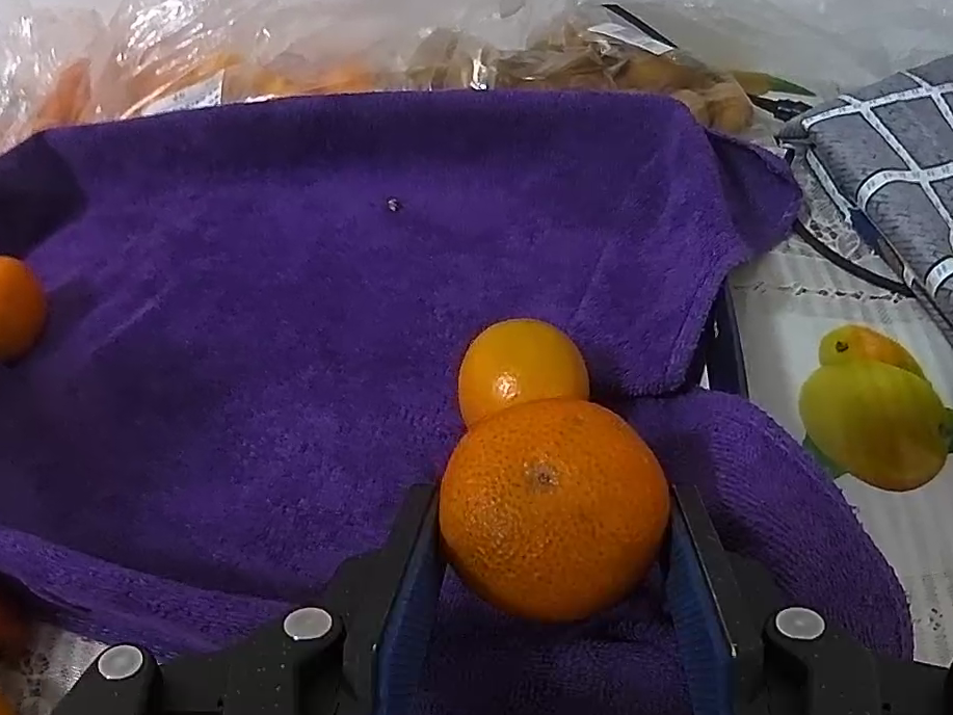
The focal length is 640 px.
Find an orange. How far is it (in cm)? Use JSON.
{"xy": [554, 508], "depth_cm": 9.8}
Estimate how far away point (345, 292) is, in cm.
20.7
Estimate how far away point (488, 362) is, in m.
0.151
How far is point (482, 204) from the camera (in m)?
0.239
